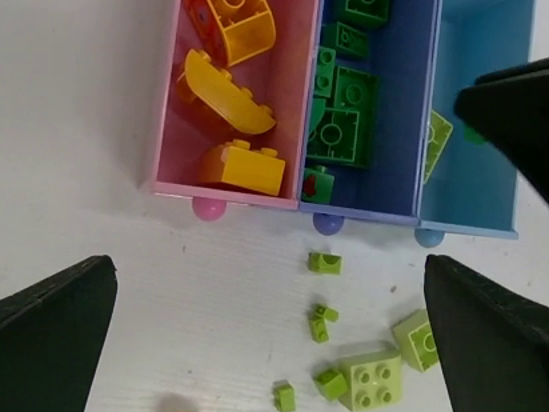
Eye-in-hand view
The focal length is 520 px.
(1) Please tell me the depth of pixel (169, 216) as seen from the camera.
Solution: 32.0 cm
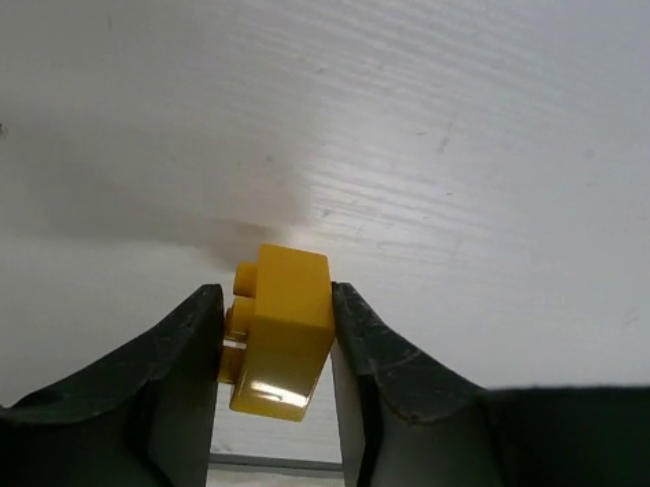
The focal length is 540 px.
(2) Please tell me the depth of pixel (503, 375) as seen from the camera.
Solution: 22.1 cm
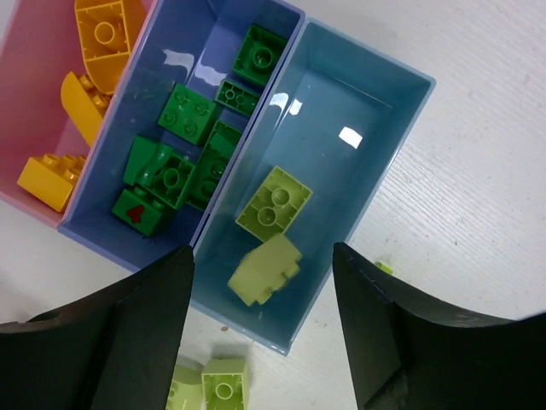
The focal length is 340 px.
(3) Please tell me the depth of pixel (529, 103) as seen from the camera.
Solution: 23.1 cm
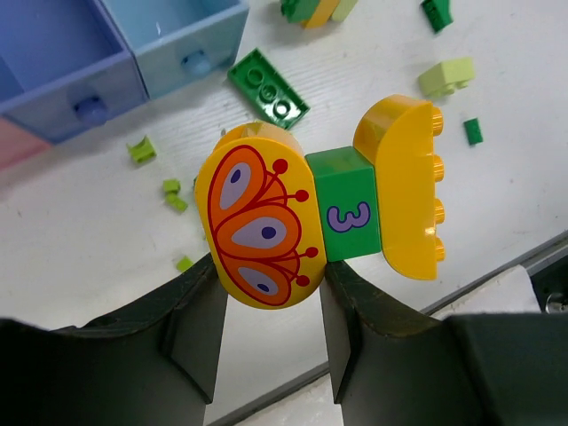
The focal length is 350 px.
(4) Please tell me the depth of pixel (231, 328) as seen from the camera.
Solution: 27.3 cm
